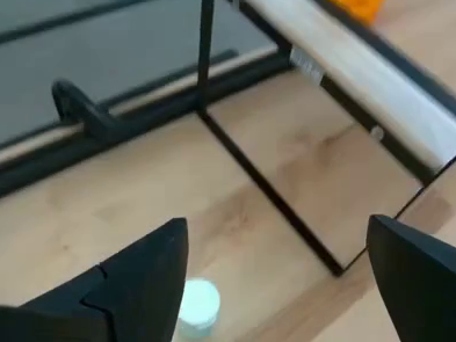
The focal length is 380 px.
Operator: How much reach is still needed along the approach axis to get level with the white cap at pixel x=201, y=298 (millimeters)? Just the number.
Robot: 79
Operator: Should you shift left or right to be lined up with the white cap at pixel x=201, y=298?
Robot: left
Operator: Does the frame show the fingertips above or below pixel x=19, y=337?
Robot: above
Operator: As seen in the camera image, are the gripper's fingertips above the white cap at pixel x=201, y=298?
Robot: yes
